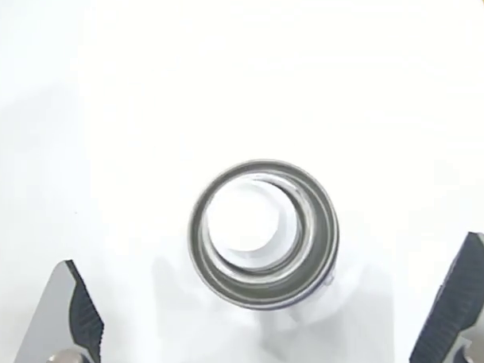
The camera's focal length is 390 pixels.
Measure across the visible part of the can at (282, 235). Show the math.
Physical size ≈ 4.4 cm
Edges: (188, 235), (338, 235)
Size in the image = 338 − 188 = 150 px
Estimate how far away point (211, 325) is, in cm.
20.4
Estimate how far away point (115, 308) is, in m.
0.21
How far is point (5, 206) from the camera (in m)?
0.23
